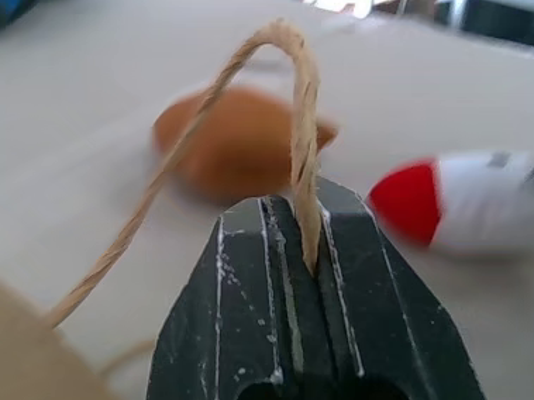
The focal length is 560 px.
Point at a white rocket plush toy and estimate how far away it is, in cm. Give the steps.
Location: (469, 204)
Edges: (489, 152), (489, 257)
Apparent span = 257 - 152 = 105 px
Actual span ≈ 4.9 cm
Depth = focal length · actual span / apparent span = 560 · 4.9 / 105 = 26.1 cm
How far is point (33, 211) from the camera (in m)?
0.276
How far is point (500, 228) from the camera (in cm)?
25.1
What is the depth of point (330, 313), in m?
0.062
